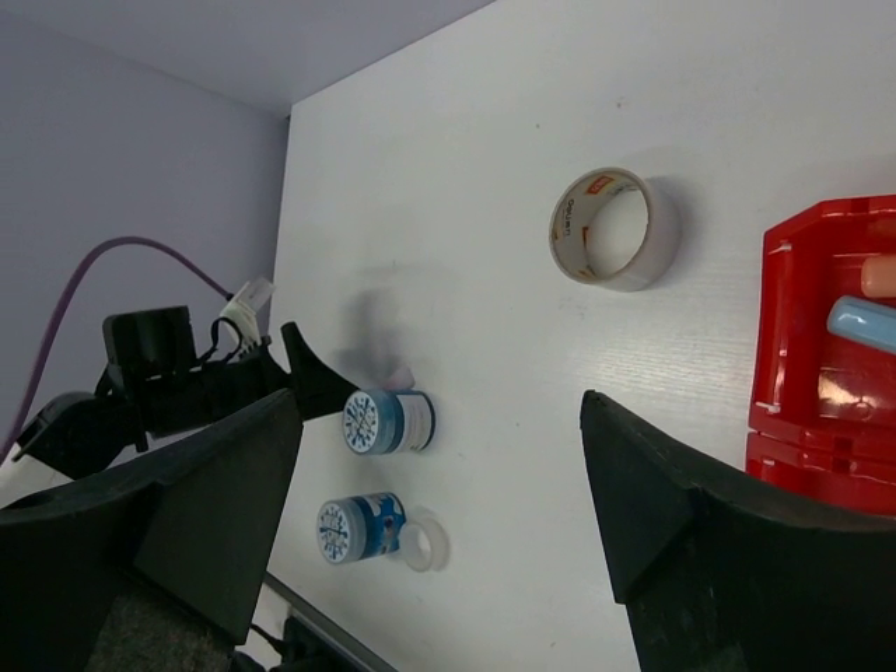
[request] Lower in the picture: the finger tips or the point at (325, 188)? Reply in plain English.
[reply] In the picture, the finger tips appear lower than the point at (325, 188).
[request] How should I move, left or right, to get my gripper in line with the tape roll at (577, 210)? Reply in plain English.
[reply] Should be right.
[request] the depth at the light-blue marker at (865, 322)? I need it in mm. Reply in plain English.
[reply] Its depth is about 295 mm.
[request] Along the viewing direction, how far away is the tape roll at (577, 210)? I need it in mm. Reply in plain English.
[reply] Roughly 430 mm.
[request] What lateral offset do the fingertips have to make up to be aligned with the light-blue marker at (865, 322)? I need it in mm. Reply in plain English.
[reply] Roughly 225 mm right.
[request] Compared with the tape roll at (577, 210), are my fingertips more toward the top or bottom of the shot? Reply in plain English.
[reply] The fingertips are closer to the bottom edge than the tape roll at (577, 210).
